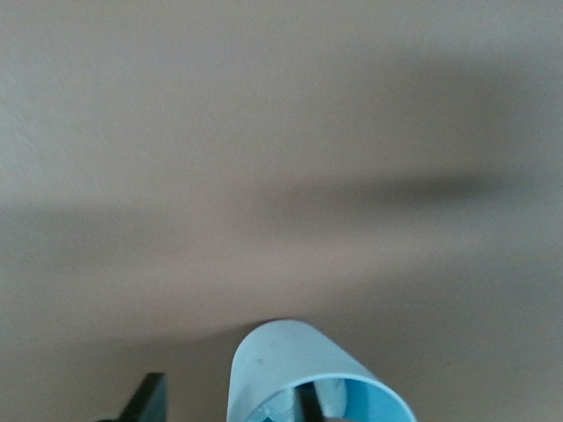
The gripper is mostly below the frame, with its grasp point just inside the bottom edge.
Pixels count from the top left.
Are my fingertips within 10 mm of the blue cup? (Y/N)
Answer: N
